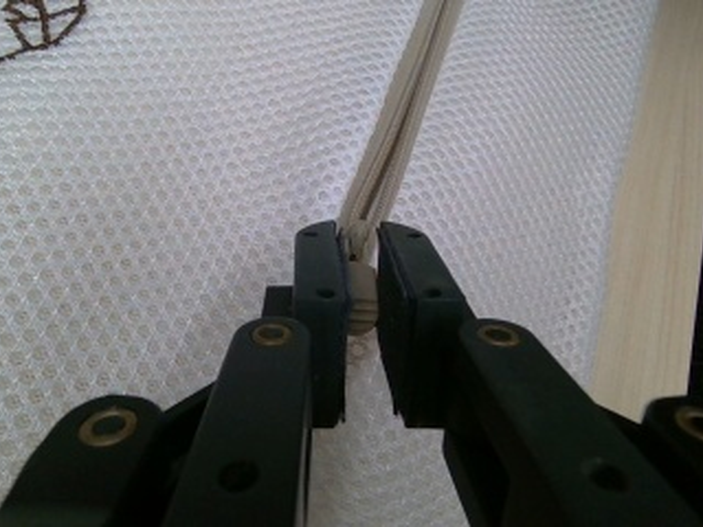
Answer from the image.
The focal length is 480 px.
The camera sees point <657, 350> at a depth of 16.0 cm.
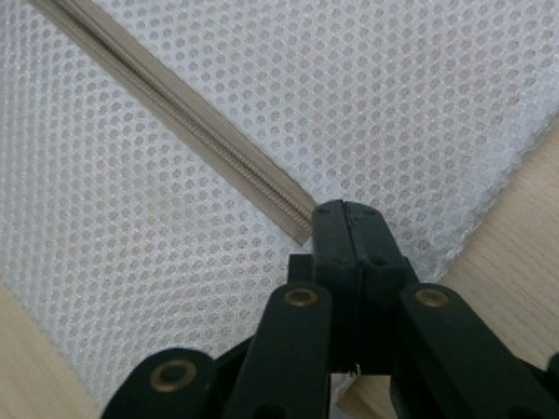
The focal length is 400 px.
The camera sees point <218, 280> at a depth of 11.6 cm.
